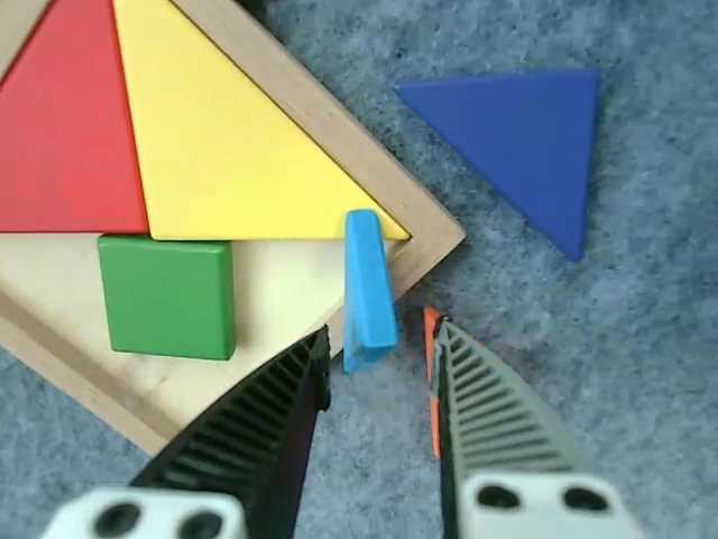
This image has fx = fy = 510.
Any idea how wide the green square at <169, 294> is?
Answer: 0.037 m
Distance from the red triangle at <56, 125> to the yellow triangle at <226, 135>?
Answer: 0.044 m
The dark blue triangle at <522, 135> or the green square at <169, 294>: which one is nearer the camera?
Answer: the dark blue triangle
